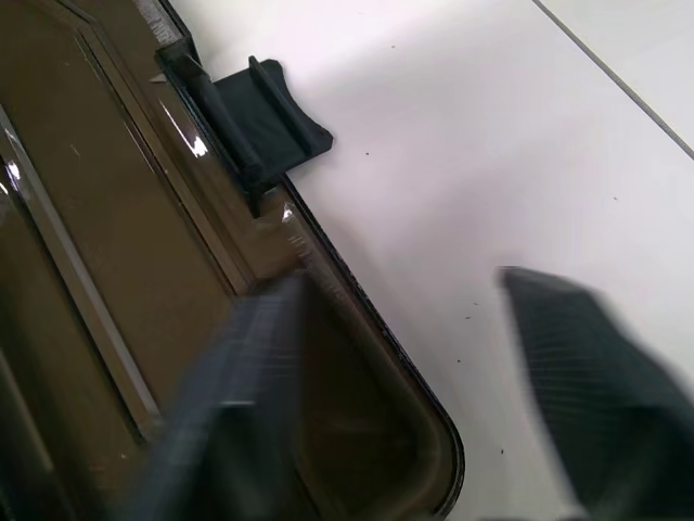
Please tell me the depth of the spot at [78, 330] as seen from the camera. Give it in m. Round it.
0.10

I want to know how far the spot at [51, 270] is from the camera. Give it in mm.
108

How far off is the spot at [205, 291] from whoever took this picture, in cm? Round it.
11

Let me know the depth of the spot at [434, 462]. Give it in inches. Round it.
3

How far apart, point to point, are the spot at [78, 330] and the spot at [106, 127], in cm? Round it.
6

